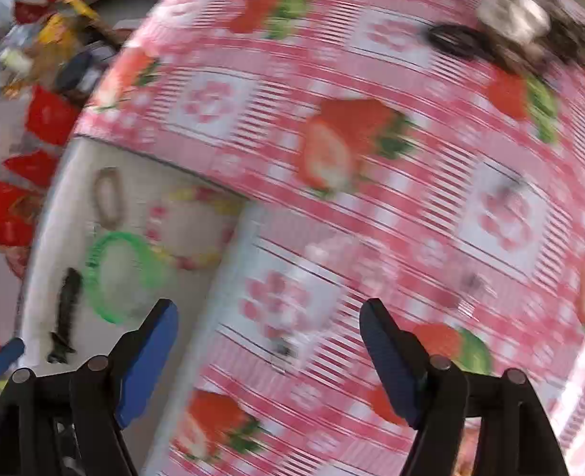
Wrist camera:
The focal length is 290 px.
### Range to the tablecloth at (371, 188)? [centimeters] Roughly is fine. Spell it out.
nineteen centimetres

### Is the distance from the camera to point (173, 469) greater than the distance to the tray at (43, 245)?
no

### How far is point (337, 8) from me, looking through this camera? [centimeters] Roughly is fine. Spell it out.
twenty-two centimetres

